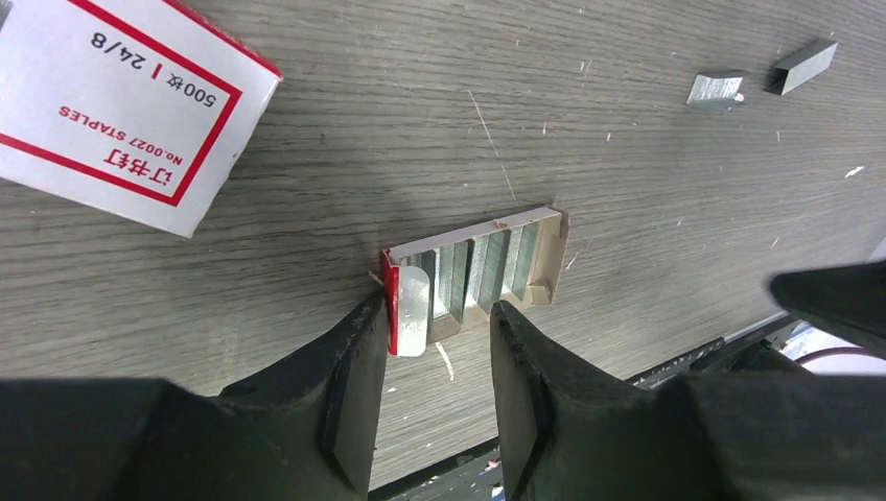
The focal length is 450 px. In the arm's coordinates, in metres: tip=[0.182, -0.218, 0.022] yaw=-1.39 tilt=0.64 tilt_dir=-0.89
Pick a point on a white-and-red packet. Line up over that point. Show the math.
White-and-red packet: at (137, 91)
Where the gripper would land: (434, 306)
Error right in the picture ≈ -0.061 m
Error up in the picture ≈ 0.078 m
Picture right, in the arm's axes = (cos(yaw), sin(yaw)) = (cos(-1.39), sin(-1.39)) = (0.180, -0.984)
Picture up, in the arm's axes = (-sin(yaw), cos(yaw)) = (0.984, 0.180)
Move = error right × picture right + error up × picture up = -0.061 × (0.180, -0.984) + 0.078 × (0.984, 0.180) = (0.066, 0.074) m
New position = tip + move = (0.182, -0.218) + (0.066, 0.074) = (0.248, -0.144) m
Length of the move = √(0.066² + 0.074²) = 0.099 m
Already lined up (within 0.02 m)? 0.099 ≥ 0.02, so no
